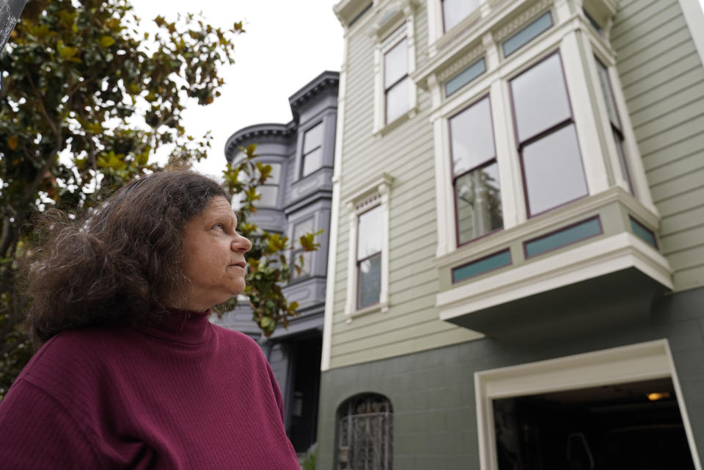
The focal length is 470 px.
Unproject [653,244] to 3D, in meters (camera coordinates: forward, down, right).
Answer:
(5.02, 0.10, 3.25)

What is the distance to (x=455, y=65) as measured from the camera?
7426 millimetres

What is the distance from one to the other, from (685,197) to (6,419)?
19.8ft

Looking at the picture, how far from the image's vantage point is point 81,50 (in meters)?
4.34

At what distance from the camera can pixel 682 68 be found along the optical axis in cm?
554

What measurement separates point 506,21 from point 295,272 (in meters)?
8.38

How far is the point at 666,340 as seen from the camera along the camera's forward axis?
4805mm

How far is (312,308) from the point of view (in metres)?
11.8

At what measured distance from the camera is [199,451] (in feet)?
3.53

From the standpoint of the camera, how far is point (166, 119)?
5.74 metres

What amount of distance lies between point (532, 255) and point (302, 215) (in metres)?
8.93

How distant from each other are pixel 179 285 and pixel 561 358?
5404 mm

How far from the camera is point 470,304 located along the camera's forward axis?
18.5 ft

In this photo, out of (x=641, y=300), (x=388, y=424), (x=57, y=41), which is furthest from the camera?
(x=388, y=424)

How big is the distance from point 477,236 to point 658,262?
2.08 m

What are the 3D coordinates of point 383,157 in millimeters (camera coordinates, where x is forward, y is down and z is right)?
(9297, -1542, 636)

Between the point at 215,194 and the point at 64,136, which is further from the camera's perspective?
the point at 64,136

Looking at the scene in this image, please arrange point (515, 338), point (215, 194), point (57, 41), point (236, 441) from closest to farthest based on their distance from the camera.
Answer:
1. point (236, 441)
2. point (215, 194)
3. point (57, 41)
4. point (515, 338)

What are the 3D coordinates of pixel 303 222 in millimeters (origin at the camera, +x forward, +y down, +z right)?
(13352, -346, -1375)

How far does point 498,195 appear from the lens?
6.19 meters

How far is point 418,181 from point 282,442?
7.17 metres

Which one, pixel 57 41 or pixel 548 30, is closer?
pixel 57 41

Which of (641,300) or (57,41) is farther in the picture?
(641,300)
